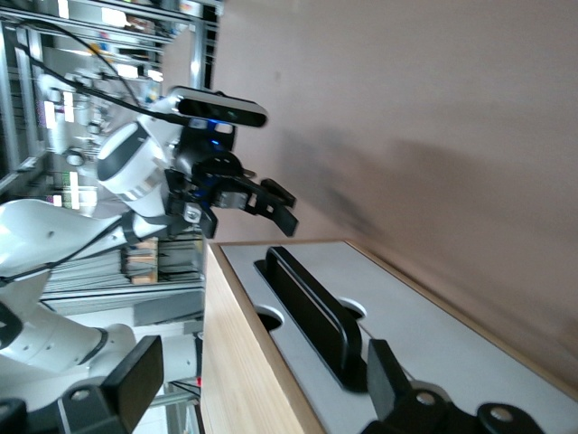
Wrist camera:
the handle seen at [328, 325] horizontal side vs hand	right
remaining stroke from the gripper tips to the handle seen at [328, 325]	89 millimetres
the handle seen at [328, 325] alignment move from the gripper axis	right by 39 millimetres and down by 29 millimetres
